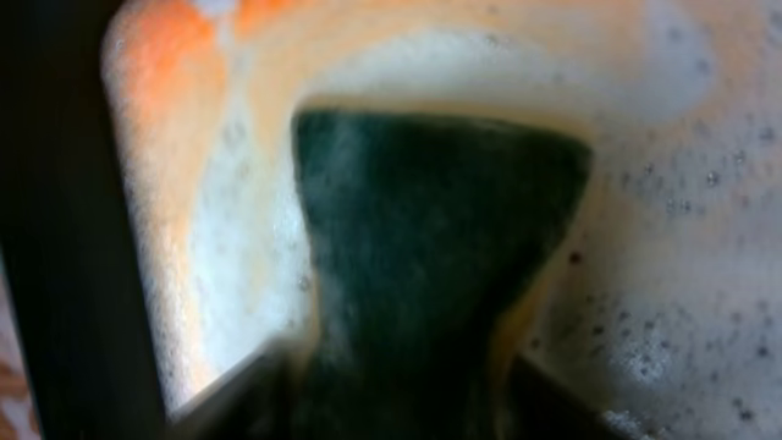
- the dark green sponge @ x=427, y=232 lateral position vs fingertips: right by 0.8 centimetres
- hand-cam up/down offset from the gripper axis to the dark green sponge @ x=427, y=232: up by 3.4 centimetres
